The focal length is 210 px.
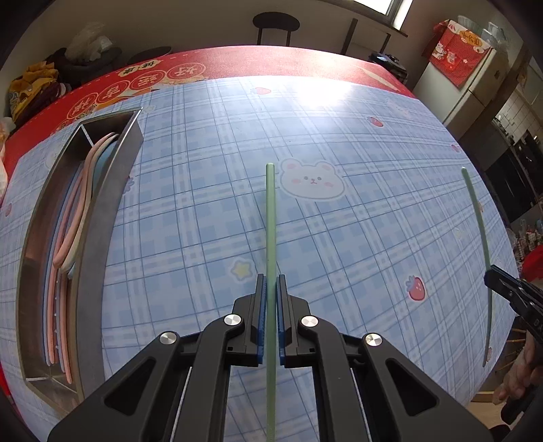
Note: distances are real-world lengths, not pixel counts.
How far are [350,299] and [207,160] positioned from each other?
0.176m

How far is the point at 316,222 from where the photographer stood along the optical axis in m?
0.174

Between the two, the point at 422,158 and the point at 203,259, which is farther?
the point at 422,158

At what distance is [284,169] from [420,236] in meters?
0.165

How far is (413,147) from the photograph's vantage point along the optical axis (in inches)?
10.31

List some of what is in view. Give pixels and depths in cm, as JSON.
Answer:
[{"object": "long rectangular steel tray", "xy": [98, 217], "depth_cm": 11.8}, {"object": "pale green plastic chopstick", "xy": [270, 217], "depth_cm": 15.8}]

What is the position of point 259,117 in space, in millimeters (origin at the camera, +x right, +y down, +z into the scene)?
(-12, -129, 226)

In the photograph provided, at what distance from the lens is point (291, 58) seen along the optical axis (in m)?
0.344

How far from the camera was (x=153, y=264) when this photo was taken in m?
0.139

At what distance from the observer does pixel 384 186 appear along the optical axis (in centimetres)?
20.7

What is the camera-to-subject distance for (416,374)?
0.043 meters

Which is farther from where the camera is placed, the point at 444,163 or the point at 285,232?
the point at 444,163

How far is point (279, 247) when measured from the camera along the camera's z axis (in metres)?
0.160

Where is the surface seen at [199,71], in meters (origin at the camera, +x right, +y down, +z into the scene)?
(-0.122, -0.266, 0.274)

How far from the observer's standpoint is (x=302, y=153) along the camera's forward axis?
0.682 feet

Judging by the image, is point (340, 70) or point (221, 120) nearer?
point (221, 120)

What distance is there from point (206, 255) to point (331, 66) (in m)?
0.475

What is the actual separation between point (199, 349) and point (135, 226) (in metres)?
0.131
